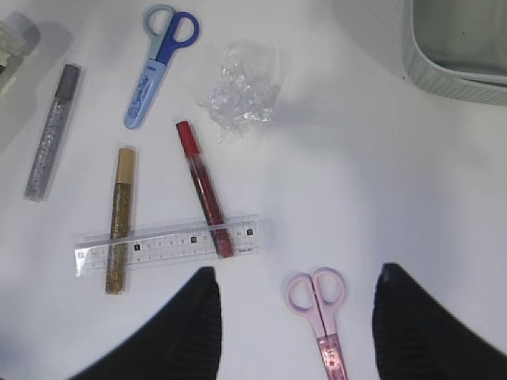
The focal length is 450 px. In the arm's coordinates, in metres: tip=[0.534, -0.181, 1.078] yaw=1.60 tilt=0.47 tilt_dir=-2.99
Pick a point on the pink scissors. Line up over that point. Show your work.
Pink scissors: pixel (325, 334)
Spot straight below the gripper: (308, 224)
Offset right in the picture ≈ 0.013 m
Offset up in the picture ≈ -0.093 m
Picture right, in the arm's axes = (cos(yaw), sin(yaw)) = (cos(1.60), sin(1.60)) = (-0.029, 1.000)
Picture up, in the arm's axes = (-sin(yaw), cos(yaw)) = (-1.000, -0.029)
Move = offset right × picture right + offset up × picture up = 0.013 × (-0.029, 1.000) + (-0.093) × (-1.000, -0.029) = (0.093, 0.016) m
Target = tip + move = (0.534, -0.181) + (0.093, 0.016) = (0.627, -0.165) m
Length of the move = √(0.093² + 0.016²) = 0.094 m
Lined up before the move (within 0.02 m)? 0.094 ≥ 0.02, so no
